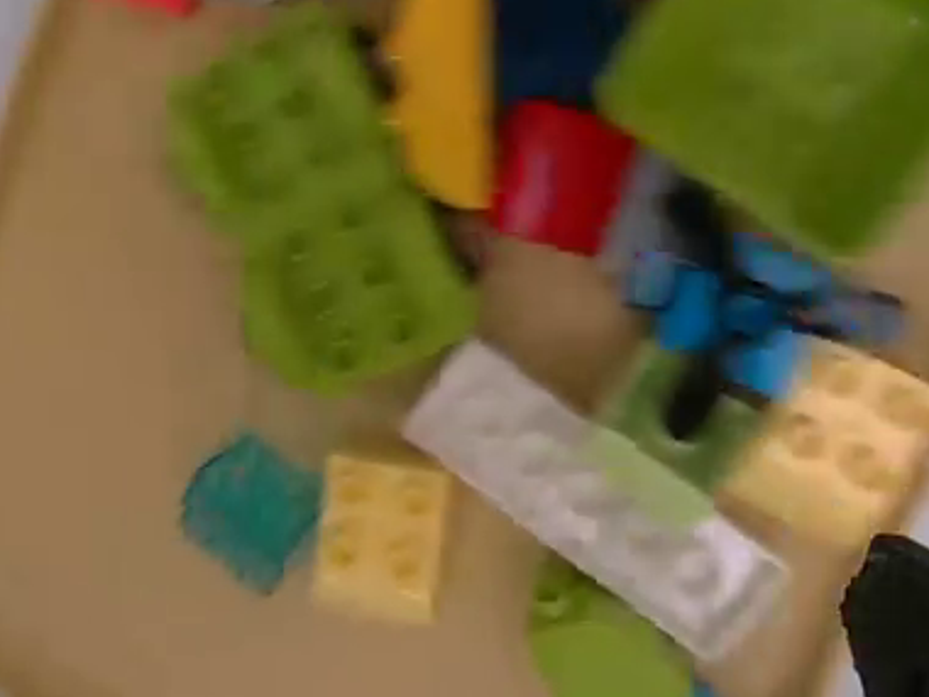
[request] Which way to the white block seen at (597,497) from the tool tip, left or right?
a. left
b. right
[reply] b. right
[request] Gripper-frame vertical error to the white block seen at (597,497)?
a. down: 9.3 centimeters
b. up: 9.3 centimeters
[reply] a. down: 9.3 centimeters
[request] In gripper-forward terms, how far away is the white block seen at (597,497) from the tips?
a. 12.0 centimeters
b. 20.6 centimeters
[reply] a. 12.0 centimeters
